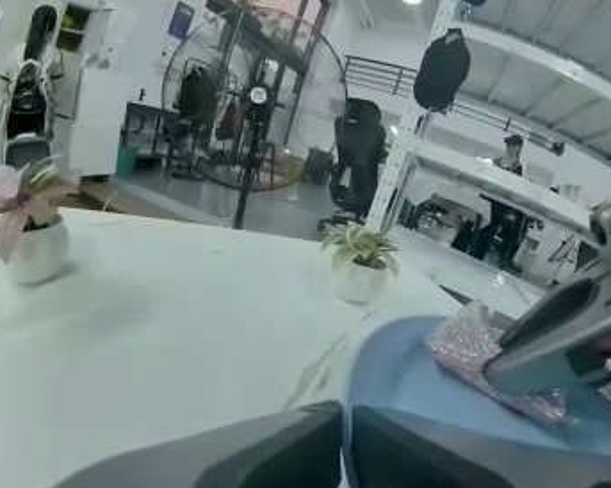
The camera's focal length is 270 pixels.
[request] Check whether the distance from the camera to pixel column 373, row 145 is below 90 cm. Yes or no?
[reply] No
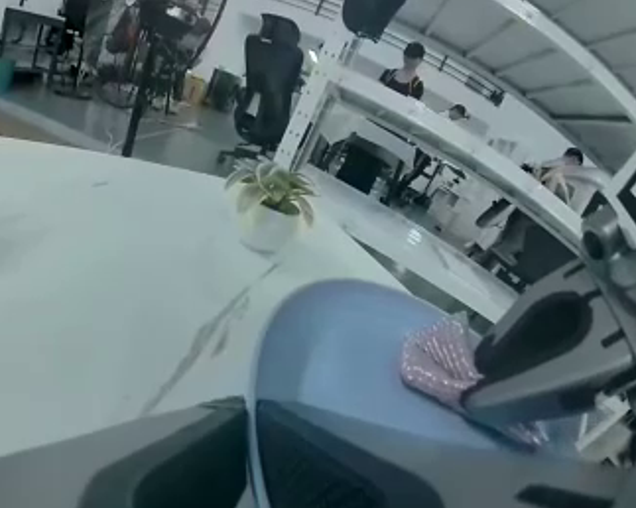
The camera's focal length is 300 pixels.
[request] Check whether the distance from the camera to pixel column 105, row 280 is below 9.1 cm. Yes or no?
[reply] No
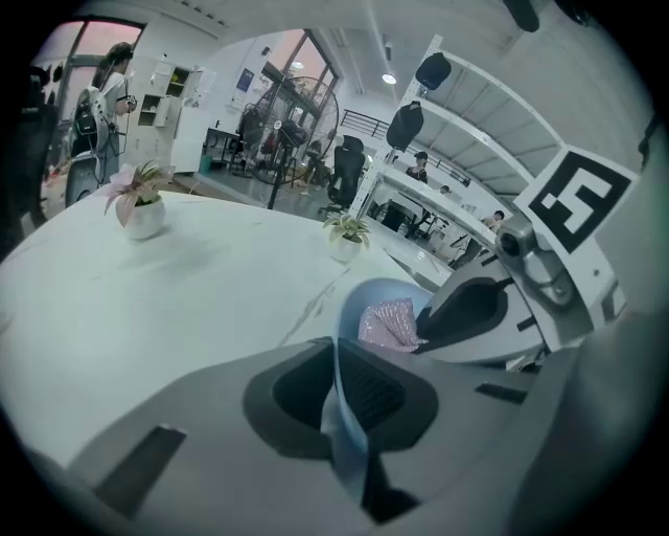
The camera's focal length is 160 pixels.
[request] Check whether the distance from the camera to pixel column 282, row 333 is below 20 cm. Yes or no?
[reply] Yes
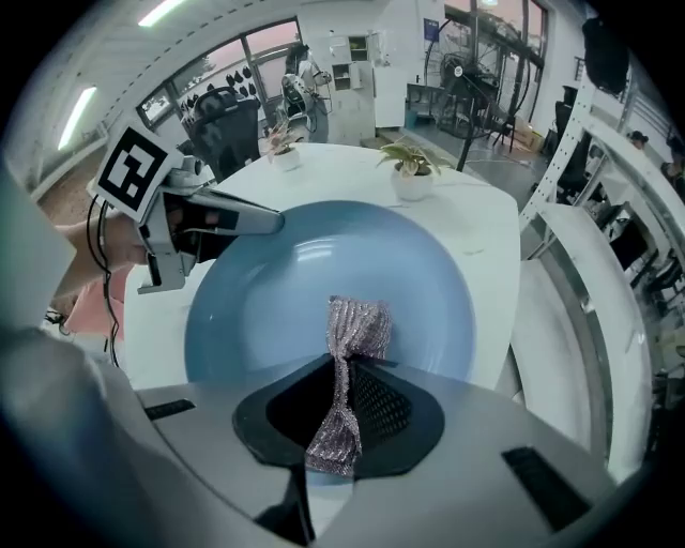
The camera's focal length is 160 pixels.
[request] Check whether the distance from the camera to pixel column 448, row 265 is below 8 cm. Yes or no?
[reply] No
